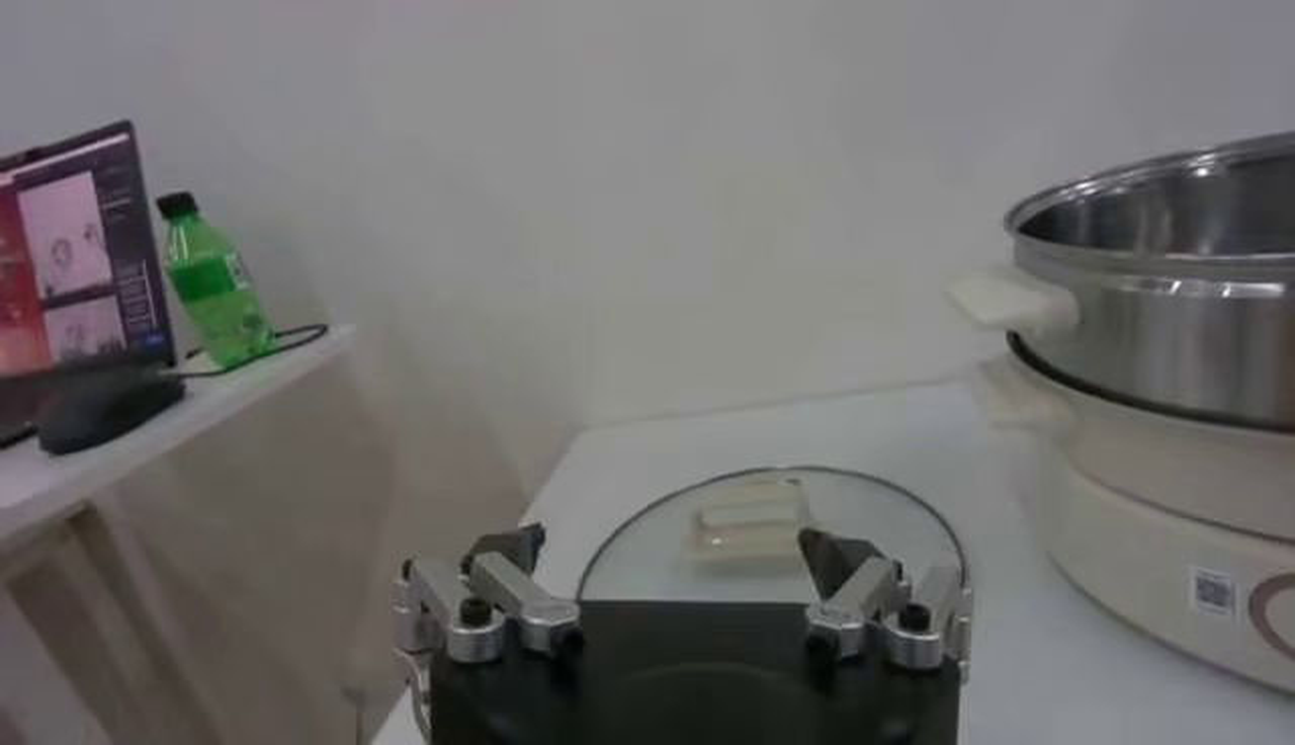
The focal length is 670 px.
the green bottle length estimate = 0.165 metres.
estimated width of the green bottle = 0.065 metres.
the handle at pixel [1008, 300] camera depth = 0.352 metres.
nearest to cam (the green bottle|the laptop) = The green bottle.
